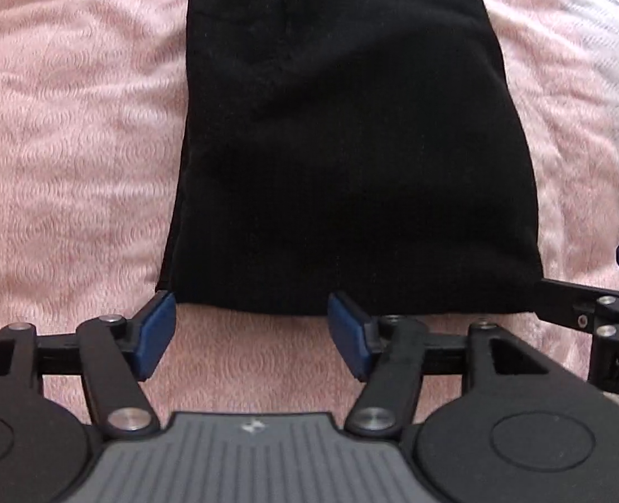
Roughly how far is the point at (x=48, y=233) from the point at (x=97, y=161) in the actual scene? about 2.2 inches
Which one is closer to the lens, the point at (x=97, y=161) or the point at (x=371, y=328), in this image? the point at (x=371, y=328)
Tell me the distance between the camera and the black garment near (x=348, y=135). about 8.6 inches
Could you work out the distance between the pink bedspread near (x=3, y=135) and the black garment near (x=348, y=135)? about 9.1 inches
Could you estimate how far the point at (x=80, y=309) is from the camera? about 8.8 inches
what is distance of the pink bedspread near (x=3, y=135) to the camera about 8.8 inches
How far away from the viewer does the point at (x=48, y=233) sit? about 8.8 inches
Tell me the distance from the viewpoint to the point at (x=44, y=138). about 9.1 inches
